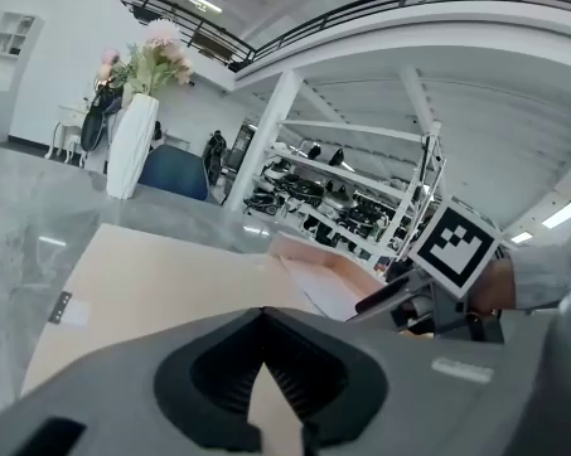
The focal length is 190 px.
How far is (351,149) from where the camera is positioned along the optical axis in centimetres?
227.7

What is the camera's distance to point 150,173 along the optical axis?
0.864 m

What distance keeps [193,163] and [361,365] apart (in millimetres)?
1202

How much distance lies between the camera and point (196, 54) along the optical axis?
289.8 centimetres

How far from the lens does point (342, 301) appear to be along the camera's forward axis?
1.160 ft

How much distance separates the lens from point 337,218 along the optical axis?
1620 mm

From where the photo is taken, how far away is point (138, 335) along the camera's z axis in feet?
0.389

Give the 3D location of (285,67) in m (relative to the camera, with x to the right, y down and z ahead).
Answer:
(0.070, -2.384, 2.308)

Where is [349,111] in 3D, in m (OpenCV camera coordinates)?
(1.291, -2.212, 3.266)

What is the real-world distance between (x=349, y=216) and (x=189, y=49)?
4642 mm

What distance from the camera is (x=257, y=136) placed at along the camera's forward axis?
2.502 m

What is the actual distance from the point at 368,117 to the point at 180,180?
356.2cm

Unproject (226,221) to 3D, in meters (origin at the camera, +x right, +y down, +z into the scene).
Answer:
(-0.157, -0.018, 0.490)

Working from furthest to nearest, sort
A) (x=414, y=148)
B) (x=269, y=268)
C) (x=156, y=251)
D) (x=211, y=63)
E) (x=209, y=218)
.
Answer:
1. (x=211, y=63)
2. (x=414, y=148)
3. (x=209, y=218)
4. (x=269, y=268)
5. (x=156, y=251)

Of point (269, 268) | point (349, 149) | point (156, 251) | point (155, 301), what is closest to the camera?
point (155, 301)

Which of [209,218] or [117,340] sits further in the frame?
[209,218]

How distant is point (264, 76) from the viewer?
2.741 metres

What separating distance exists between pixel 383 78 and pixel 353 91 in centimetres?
69.9

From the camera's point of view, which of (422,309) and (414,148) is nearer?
(422,309)

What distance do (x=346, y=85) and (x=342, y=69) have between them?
68.5 centimetres

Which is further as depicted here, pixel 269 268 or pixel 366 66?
pixel 366 66

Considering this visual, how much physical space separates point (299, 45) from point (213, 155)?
352.0cm

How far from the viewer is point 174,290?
187 millimetres
